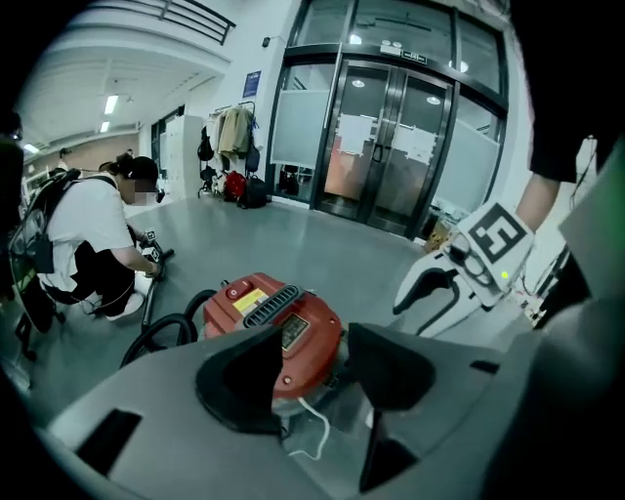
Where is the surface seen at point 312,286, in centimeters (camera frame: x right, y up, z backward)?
(-2.0, -24.2, -95.8)

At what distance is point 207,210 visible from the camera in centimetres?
181.0

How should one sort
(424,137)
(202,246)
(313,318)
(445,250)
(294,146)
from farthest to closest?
(294,146) → (424,137) → (202,246) → (313,318) → (445,250)

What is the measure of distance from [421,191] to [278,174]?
239.3 centimetres

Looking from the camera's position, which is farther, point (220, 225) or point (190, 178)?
point (190, 178)

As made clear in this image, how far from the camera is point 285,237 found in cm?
147.3

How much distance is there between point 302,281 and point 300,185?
79.08 inches

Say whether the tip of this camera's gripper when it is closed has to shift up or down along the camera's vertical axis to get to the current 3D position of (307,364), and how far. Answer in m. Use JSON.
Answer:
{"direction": "down", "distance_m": 0.114}

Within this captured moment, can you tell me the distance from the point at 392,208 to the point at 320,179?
1219 mm

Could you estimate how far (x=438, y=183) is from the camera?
1.63 m

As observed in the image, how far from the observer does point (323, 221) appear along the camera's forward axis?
210.9cm

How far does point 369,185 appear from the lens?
2.05 meters

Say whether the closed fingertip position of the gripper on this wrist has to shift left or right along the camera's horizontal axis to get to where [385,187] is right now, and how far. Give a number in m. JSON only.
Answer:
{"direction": "right", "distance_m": 1.027}

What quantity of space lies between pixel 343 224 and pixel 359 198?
0.51 m

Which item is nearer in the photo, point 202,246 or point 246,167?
point 202,246

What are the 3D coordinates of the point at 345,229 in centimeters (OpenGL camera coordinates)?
(40.0, 29.2, -197.9)

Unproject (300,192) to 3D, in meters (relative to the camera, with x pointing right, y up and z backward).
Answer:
(-0.280, 1.025, -2.512)

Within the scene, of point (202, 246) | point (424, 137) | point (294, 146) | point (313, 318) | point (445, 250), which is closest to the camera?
point (445, 250)

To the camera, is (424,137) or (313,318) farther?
(424,137)

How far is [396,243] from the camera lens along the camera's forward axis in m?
1.88

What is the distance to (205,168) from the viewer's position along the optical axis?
2.14 m

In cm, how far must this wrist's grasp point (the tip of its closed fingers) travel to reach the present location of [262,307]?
13.7

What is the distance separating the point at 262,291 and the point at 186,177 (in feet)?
11.42

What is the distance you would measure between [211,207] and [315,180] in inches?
66.70

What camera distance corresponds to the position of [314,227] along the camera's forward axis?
185.0cm

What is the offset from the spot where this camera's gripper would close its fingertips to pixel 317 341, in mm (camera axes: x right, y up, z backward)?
(-5, -96, -108)

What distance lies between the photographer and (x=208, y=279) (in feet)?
2.68
